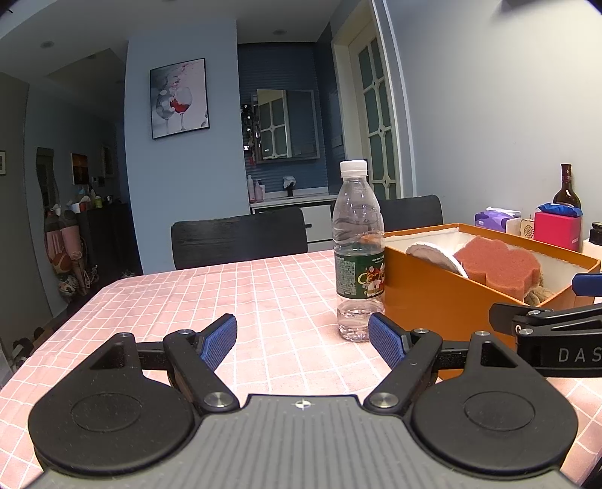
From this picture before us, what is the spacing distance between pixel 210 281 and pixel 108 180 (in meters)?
3.877

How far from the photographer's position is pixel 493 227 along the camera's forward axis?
2.539ft

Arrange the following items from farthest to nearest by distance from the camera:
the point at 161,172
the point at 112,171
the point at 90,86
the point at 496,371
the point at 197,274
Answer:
the point at 112,171
the point at 90,86
the point at 161,172
the point at 197,274
the point at 496,371

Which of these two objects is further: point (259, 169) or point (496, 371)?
point (259, 169)

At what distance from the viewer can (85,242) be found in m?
2.355

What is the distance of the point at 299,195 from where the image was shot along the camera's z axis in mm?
2700

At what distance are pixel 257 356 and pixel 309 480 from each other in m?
0.326

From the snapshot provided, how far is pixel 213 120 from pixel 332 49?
45.11 inches

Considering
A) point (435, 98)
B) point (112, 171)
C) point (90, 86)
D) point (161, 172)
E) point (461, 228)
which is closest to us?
point (461, 228)

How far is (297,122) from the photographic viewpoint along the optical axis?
8.321 feet

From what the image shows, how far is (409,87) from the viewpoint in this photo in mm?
1202

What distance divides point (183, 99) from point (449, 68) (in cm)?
178.1

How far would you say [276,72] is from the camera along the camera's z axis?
2.335 m

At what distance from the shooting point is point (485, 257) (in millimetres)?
309

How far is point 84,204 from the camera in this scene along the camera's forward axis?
2386 millimetres

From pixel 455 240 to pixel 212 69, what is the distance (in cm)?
212.0

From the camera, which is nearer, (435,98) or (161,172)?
(435,98)

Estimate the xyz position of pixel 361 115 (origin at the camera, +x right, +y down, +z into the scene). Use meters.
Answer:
(0.446, -1.087, 2.020)

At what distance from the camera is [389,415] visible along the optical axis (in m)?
0.055

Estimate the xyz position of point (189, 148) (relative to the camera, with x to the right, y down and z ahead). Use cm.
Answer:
(-84.9, -76.8, 186.2)

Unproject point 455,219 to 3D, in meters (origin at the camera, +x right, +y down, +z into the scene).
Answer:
(0.666, -0.145, 1.112)

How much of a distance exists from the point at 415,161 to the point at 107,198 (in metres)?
3.610
